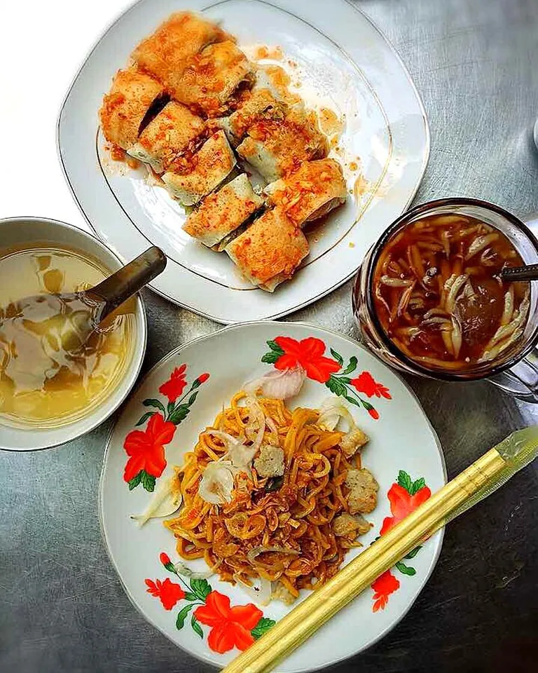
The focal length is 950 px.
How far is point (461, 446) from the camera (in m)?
0.61
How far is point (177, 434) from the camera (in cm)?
57.6
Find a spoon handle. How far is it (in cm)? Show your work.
Location: (128, 280)
Endpoints: (100, 303), (163, 252)
Apparent size = √((163 - 100)² + (303 - 252)²) = 81 px
Real size ≈ 4.4 cm
Distance from the camera = focal length · real size / apparent size = 950 · 4.4 / 81 = 51.6 cm
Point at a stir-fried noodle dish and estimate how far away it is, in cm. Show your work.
Location: (274, 494)
Endpoints: (207, 561), (352, 418)
Apparent size = √((352 - 207)² + (561 - 418)²) = 204 px
Real size ≈ 12.2 cm
Distance from the camera = focal length · real size / apparent size = 950 · 12.2 / 204 = 56.8 cm
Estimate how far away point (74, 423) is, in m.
0.54
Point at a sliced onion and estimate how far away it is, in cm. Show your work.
Location: (279, 383)
Endpoints: (244, 390), (305, 378)
Apparent size = √((305 - 244)² + (390 - 378)²) = 62 px
Real size ≈ 3.8 cm
Distance from the camera = focal length · real size / apparent size = 950 · 3.8 / 62 = 58.2 cm
